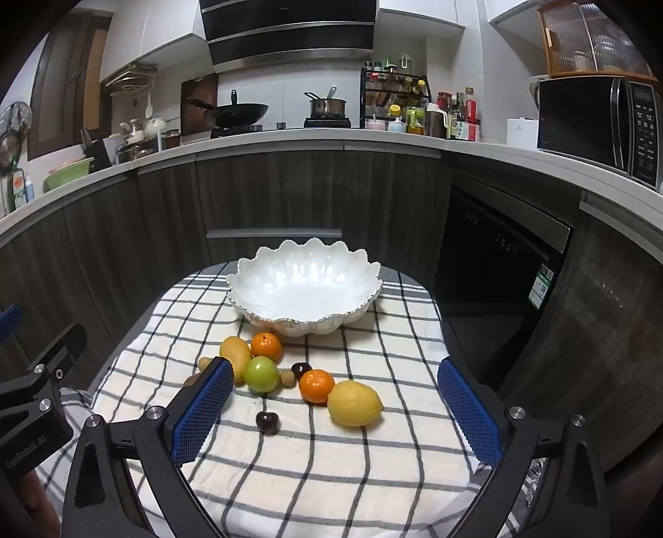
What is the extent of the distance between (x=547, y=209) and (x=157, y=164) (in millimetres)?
1323

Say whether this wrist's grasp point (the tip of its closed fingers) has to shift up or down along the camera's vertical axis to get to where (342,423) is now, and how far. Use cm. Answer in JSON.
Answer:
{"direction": "down", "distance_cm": 12.4}

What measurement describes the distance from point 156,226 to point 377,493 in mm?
1289

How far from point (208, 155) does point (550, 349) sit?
1.198 meters

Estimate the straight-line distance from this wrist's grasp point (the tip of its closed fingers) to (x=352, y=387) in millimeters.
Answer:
167

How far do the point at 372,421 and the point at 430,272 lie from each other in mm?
909

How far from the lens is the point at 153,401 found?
27.3cm

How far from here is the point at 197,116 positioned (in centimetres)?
115.0

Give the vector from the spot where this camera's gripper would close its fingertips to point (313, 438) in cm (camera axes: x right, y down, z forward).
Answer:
(-2.7, 14.4, 13.4)

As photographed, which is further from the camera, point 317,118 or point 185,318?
point 317,118

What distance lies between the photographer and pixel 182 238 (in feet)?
3.332

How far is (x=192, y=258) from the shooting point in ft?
3.516

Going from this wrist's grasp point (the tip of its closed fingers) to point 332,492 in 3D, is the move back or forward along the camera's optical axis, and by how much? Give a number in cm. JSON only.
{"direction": "forward", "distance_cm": 7.4}

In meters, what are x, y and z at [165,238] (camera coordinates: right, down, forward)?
(-0.812, -0.224, 1.011)

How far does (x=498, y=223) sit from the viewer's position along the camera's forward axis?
1.768 feet

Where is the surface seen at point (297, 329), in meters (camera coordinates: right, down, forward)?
(-0.054, 0.064, 0.363)

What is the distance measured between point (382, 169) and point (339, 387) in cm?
80.1

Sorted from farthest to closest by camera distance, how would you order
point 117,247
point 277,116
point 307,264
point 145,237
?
point 277,116, point 145,237, point 117,247, point 307,264

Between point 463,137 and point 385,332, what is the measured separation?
83.4 cm

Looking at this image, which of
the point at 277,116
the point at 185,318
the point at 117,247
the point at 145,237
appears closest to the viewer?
the point at 185,318

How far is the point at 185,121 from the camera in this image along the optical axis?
3.793ft

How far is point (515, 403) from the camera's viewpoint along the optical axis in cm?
42.3

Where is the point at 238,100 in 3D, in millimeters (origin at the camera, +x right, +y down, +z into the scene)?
(-569, -1090, 1138)

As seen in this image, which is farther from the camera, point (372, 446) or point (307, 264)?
point (307, 264)

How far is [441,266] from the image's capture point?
3.157 feet

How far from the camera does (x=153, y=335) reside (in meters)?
0.391

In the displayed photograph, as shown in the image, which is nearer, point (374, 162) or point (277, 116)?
point (374, 162)
